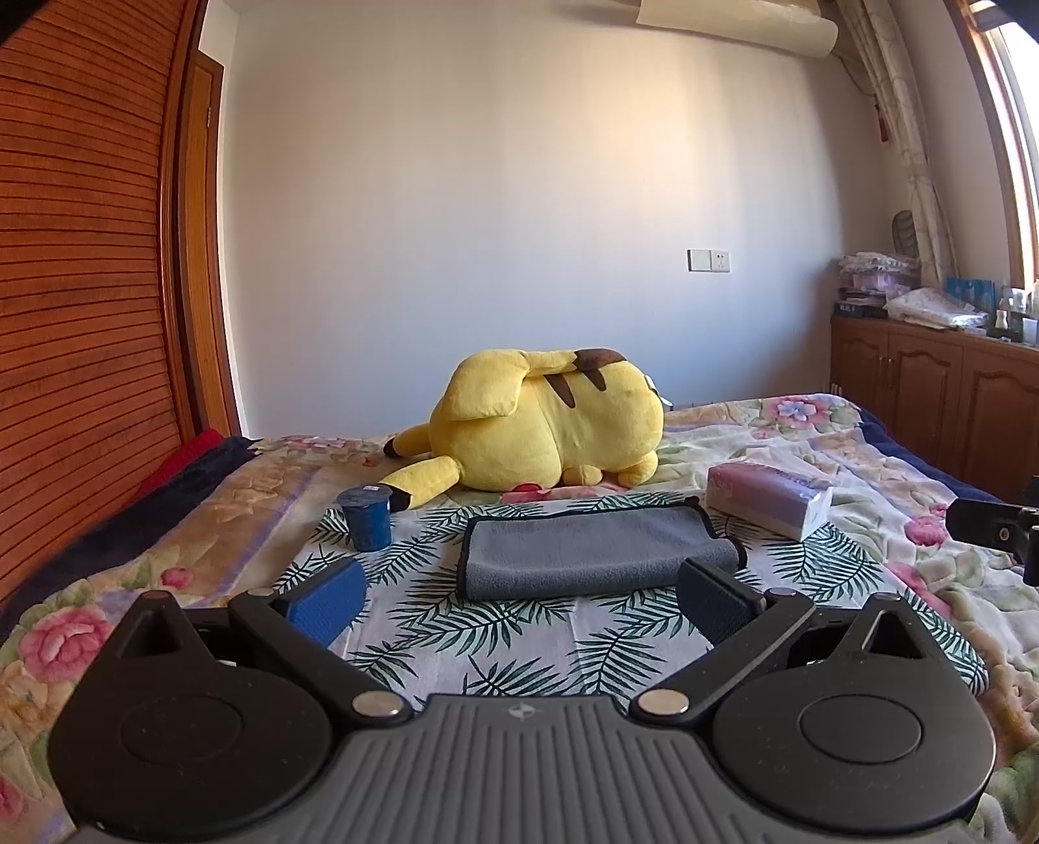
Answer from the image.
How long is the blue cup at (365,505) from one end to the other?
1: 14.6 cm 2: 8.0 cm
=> 2: 8.0 cm
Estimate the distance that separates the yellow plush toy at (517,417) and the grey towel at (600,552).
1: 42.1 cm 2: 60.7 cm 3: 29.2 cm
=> 3: 29.2 cm
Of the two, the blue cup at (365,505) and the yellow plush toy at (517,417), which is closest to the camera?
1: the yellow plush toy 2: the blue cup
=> 2: the blue cup
